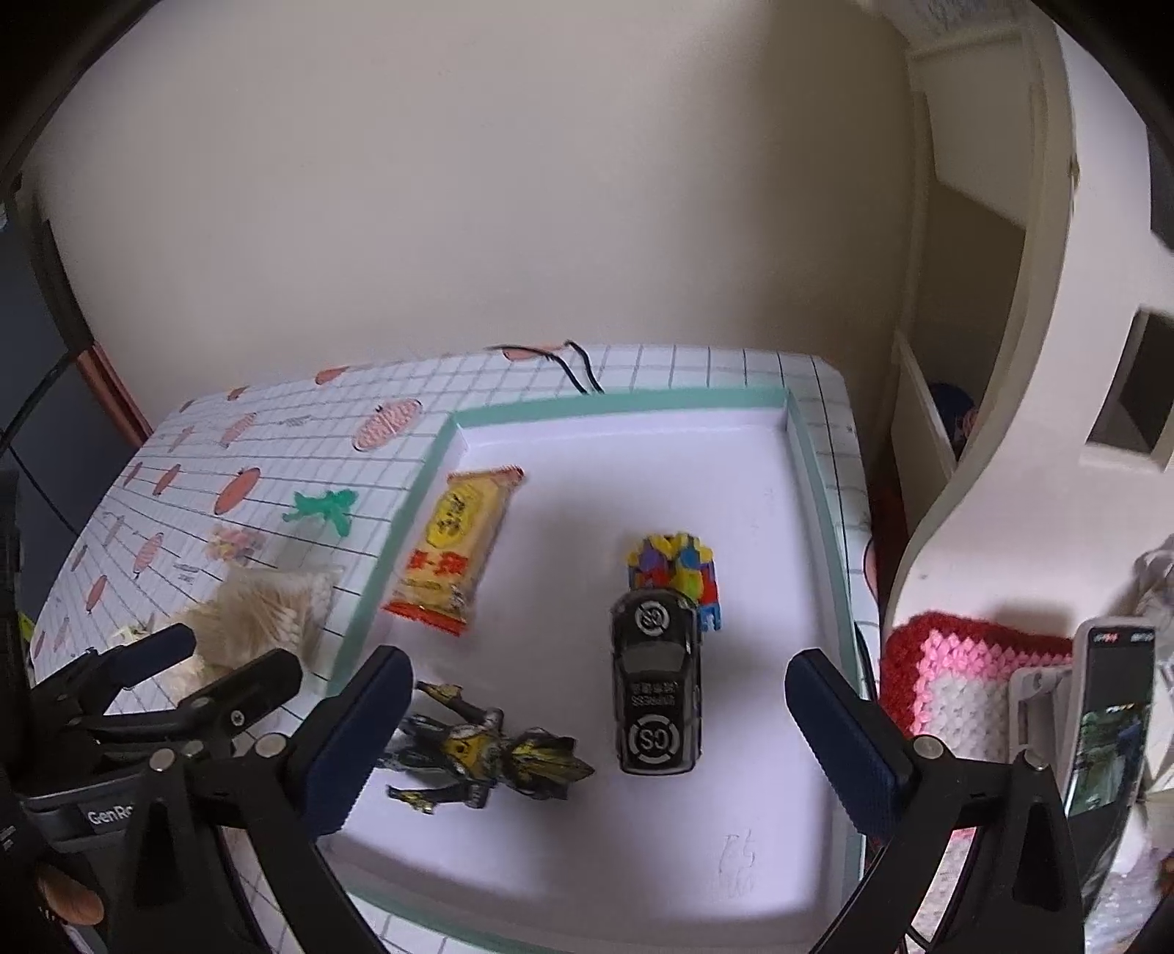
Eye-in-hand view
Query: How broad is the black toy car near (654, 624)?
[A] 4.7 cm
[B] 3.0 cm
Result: B
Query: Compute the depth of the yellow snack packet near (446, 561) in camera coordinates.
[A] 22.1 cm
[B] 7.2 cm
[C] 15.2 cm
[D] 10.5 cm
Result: A
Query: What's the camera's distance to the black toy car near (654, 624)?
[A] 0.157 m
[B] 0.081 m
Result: A
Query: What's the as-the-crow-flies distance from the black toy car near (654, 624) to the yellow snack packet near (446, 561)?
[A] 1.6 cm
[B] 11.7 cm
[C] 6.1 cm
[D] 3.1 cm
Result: B
